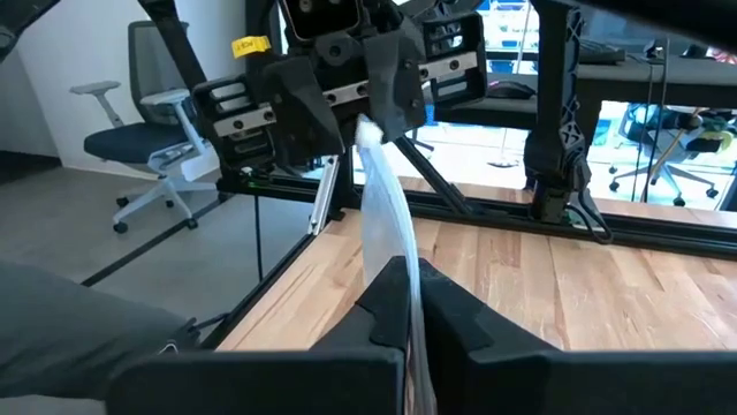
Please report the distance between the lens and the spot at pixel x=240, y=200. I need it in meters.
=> 2.575 meters
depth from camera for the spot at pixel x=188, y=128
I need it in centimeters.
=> 212.6 centimeters
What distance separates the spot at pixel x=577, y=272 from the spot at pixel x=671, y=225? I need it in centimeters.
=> 22.7 centimeters
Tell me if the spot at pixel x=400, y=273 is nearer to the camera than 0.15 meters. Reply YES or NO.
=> YES
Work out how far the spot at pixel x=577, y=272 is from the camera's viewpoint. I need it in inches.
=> 20.3 inches
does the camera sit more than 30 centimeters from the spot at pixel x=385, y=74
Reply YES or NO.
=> NO
